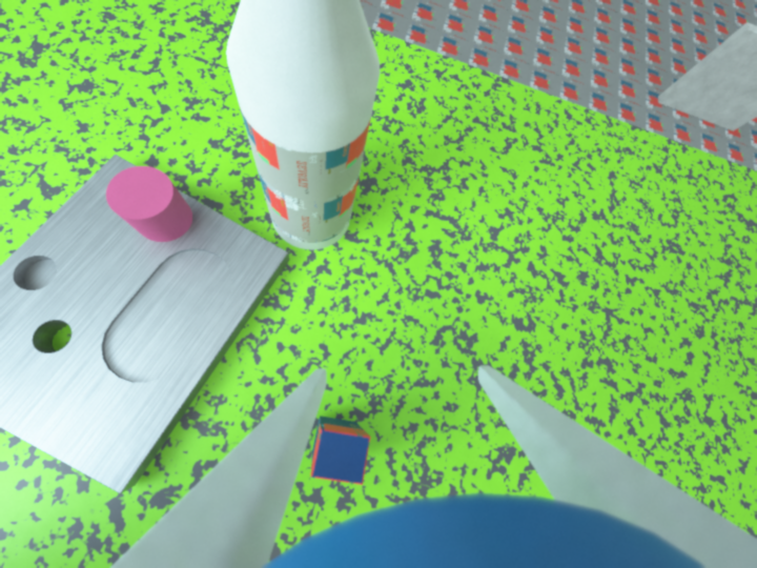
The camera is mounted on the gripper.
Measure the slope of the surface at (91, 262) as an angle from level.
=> approx. 0°
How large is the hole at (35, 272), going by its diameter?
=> approx. 2.5 cm
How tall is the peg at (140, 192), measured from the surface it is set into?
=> approx. 3.7 cm
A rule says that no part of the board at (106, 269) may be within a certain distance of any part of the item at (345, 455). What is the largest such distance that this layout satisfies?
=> approx. 8.4 cm
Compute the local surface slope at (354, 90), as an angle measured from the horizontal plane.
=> approx. 64°
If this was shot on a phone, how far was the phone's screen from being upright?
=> approx. 71°
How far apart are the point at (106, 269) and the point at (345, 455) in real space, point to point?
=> approx. 20.9 cm
